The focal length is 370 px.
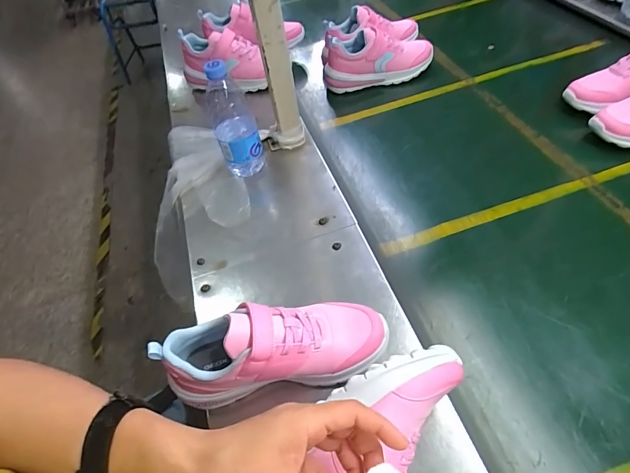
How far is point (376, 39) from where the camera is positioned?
84.2 centimetres

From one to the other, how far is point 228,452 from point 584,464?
0.389 metres

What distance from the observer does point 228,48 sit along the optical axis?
2.714ft

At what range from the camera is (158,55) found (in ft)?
7.717

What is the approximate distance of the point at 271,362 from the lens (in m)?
0.385

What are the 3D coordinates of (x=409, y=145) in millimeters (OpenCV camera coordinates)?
(192, -183, 753)

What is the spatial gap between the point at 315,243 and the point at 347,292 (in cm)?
9.8

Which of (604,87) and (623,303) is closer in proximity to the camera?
(623,303)

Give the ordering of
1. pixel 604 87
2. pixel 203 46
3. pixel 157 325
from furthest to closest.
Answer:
pixel 157 325 > pixel 203 46 > pixel 604 87

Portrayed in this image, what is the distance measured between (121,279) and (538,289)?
1.453 meters

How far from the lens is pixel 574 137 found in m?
0.758

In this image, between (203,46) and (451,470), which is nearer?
(451,470)

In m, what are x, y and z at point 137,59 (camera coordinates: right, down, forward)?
(-1.178, -1.175, 2.480)

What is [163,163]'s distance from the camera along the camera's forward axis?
6.171ft

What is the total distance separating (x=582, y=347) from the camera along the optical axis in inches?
18.44

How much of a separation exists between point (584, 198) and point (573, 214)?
0.163 feet

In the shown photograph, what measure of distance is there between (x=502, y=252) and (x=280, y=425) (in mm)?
451

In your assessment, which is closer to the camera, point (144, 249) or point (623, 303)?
point (623, 303)

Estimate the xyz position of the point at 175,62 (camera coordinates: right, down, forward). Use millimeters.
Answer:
(-439, -546, 1173)

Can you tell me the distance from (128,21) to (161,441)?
2568 mm

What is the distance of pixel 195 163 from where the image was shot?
0.702 m

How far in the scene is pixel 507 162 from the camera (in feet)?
2.624

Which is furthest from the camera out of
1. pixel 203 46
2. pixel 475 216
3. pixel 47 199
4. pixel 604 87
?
pixel 47 199
